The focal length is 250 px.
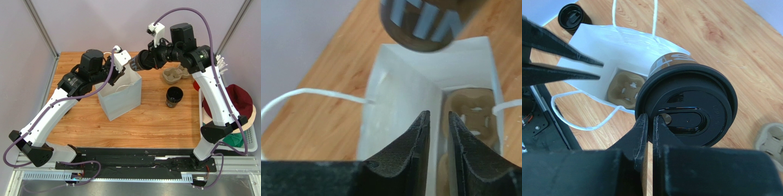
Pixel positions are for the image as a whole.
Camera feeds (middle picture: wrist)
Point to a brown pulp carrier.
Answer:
(472, 113)

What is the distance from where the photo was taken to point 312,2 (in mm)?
582

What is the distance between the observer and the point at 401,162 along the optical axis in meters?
0.077

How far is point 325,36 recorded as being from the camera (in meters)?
0.657

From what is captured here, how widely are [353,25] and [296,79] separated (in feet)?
0.645

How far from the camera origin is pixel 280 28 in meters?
0.569

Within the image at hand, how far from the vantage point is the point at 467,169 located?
0.064m

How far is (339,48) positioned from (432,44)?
1.684 feet

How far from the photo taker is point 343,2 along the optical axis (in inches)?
24.92

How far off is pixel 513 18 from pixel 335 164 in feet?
1.746

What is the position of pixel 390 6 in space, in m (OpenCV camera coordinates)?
(0.000, -0.059, 0.159)

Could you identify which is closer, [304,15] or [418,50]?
[418,50]

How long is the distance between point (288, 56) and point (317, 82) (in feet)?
0.288

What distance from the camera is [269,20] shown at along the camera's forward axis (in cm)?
54.4

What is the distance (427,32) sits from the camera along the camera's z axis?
15.9 centimetres

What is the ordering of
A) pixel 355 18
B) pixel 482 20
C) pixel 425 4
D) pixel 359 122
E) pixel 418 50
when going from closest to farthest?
pixel 425 4, pixel 418 50, pixel 482 20, pixel 359 122, pixel 355 18

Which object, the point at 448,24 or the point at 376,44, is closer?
the point at 448,24

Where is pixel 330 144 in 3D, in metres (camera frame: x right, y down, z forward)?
(-0.133, 0.104, 0.603)
